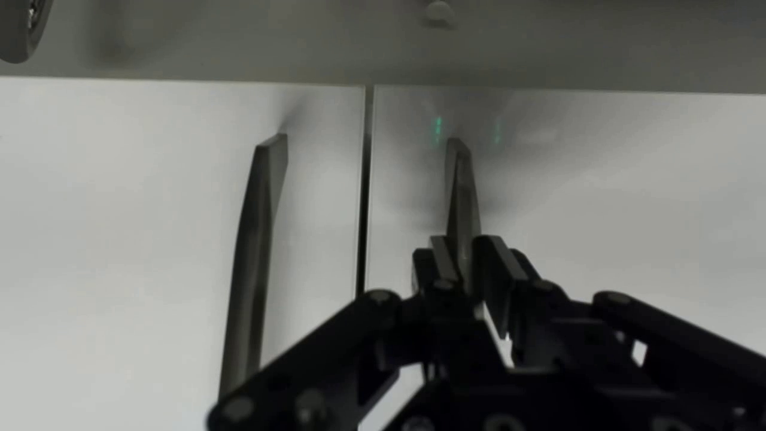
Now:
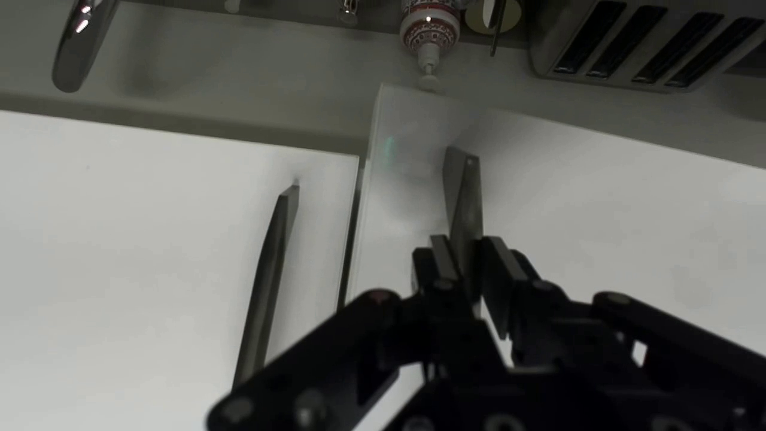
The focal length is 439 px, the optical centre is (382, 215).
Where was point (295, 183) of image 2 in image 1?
[281, 131]
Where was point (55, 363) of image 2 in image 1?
out of view
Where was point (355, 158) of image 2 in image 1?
[360, 91]
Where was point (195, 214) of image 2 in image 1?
[152, 183]
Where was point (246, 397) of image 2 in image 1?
on the gripper
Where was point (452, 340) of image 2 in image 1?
on the gripper
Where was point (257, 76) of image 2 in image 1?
[238, 31]
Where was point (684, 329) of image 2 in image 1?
on the gripper
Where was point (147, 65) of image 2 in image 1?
[115, 31]
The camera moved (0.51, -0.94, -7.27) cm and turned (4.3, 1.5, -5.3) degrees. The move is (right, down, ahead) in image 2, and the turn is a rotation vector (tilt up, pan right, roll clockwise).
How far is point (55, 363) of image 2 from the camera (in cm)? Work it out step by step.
In image 1: out of view, so can't triangulate
Depth ≈ 25.8 cm
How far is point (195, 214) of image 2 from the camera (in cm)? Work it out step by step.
In image 1: (152, 183)
Lens distortion: small
Corrected for the turn = (152, 183) rotated by (-4.3, -1.5, 5.3) degrees = (141, 194)
Shift in x = 141 − 195 = -54 px
Pixels from centre = 141 − 382 = -241 px
Depth = (focal length × move right − pixels from centre × move ahead) ÷ shift = (439 × 0.51 − (-241) × (-7.27)) ÷ (-54) = (223.89 − 1752.07) ÷ (-54) = -1528.18 ÷ (-54) = 28.3 cm
